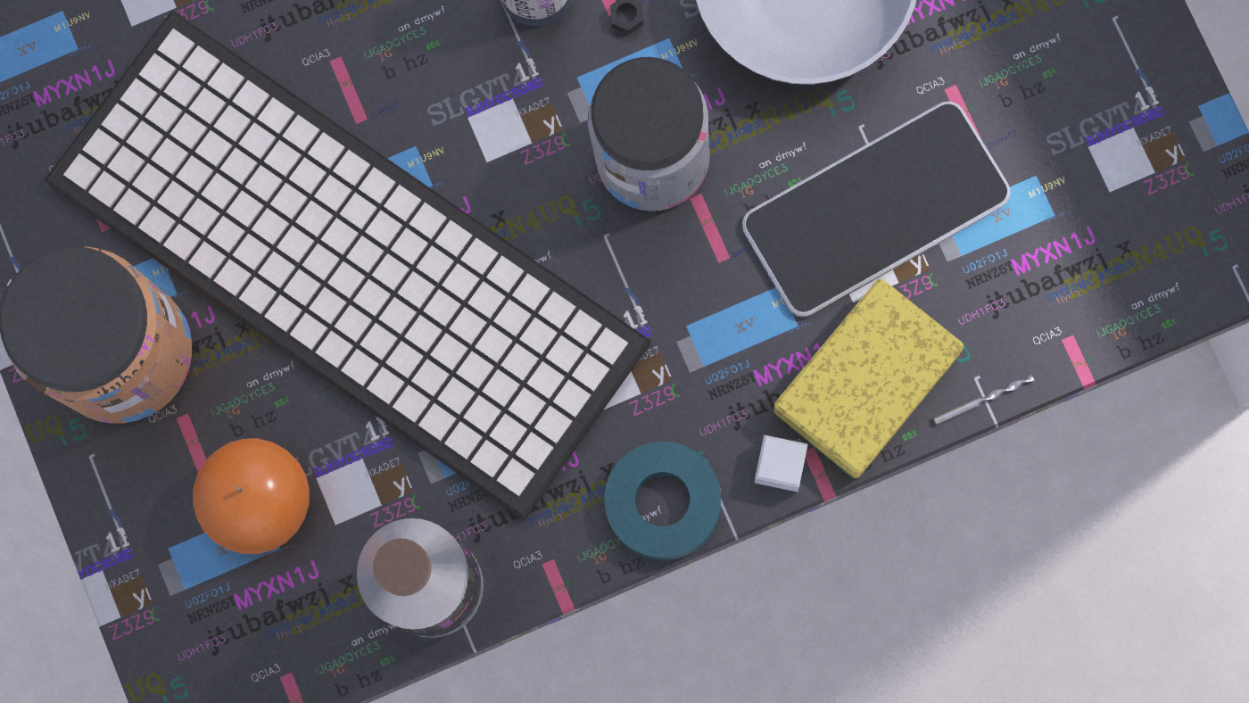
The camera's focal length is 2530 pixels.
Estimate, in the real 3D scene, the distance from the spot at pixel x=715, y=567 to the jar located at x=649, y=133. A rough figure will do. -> 83 cm
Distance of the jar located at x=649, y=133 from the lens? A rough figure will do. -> 142 cm
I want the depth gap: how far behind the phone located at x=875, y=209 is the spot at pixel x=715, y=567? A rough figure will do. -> 68 cm
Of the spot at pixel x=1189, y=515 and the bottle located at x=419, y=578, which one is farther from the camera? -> The spot at pixel x=1189, y=515
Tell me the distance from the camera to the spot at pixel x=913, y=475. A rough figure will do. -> 219 cm
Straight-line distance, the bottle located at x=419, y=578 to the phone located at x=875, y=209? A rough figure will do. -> 37 cm
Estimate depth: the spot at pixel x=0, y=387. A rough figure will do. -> 224 cm
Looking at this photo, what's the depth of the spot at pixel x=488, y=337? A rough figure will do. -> 150 cm
